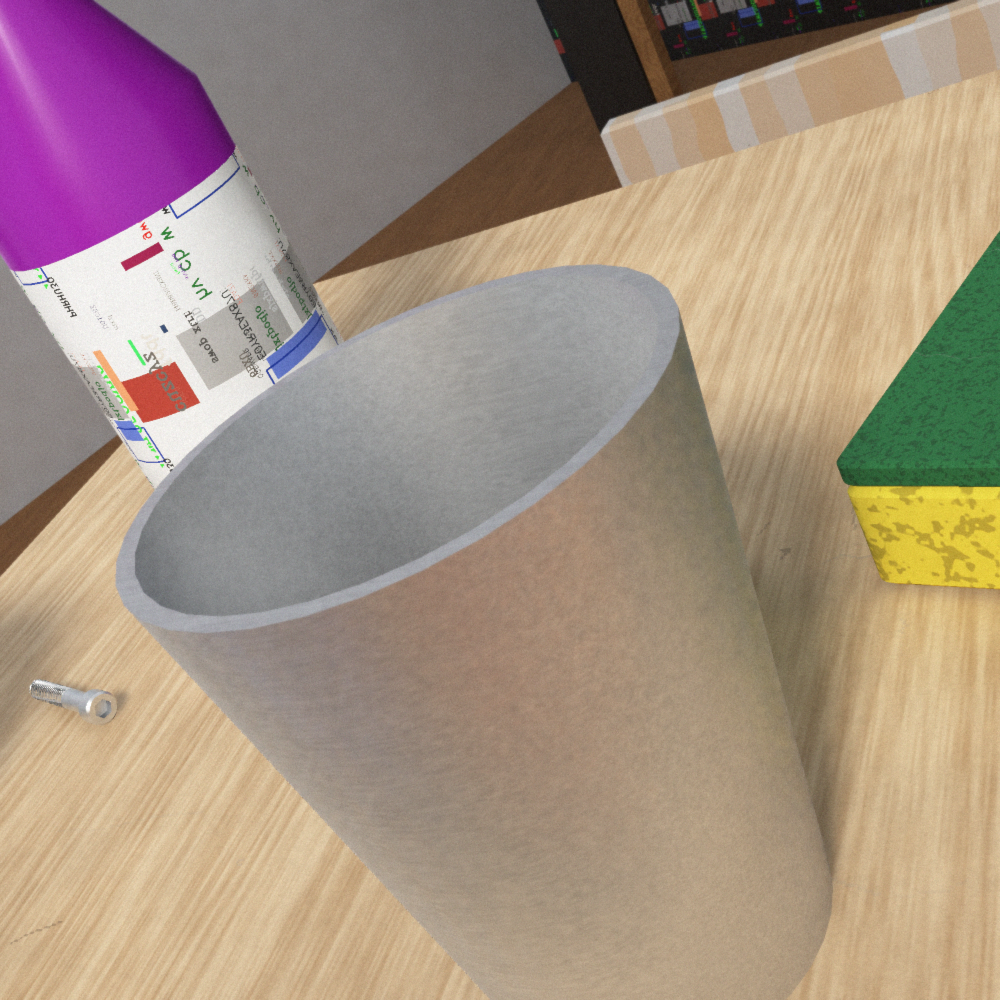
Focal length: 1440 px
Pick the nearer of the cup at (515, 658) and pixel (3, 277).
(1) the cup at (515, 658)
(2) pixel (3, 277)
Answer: 1
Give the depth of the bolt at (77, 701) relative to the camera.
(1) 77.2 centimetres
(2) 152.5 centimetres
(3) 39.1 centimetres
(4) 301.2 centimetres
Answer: 3
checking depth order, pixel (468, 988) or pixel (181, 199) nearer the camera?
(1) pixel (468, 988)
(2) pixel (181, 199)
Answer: 1
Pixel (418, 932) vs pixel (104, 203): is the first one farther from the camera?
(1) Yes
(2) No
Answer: 2
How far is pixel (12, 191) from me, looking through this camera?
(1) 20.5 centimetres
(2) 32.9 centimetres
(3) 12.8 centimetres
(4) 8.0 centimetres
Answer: 2
